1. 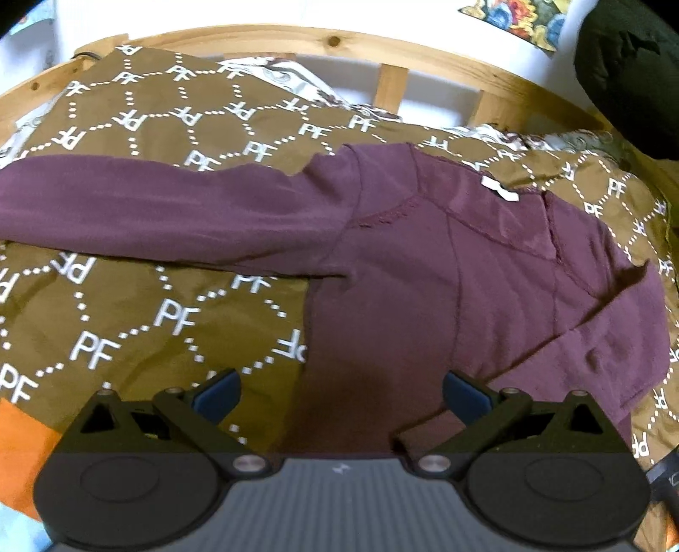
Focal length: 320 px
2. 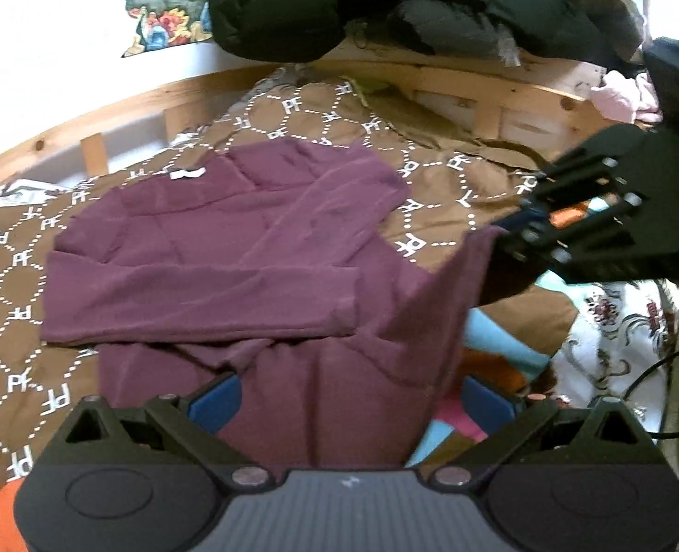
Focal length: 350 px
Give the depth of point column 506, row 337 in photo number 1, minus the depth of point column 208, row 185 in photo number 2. -212 mm
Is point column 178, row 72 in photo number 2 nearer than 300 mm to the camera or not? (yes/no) no
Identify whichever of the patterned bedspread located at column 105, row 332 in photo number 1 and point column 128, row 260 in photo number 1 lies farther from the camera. point column 128, row 260 in photo number 1
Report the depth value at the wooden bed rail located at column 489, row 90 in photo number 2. 508 mm
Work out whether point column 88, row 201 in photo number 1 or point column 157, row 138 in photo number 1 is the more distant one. point column 157, row 138 in photo number 1
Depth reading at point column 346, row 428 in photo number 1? 179 mm
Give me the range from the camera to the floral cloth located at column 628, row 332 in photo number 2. 233 mm
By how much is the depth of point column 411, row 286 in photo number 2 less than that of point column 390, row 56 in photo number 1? 109 mm
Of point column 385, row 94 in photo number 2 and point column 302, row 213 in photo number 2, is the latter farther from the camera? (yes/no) no
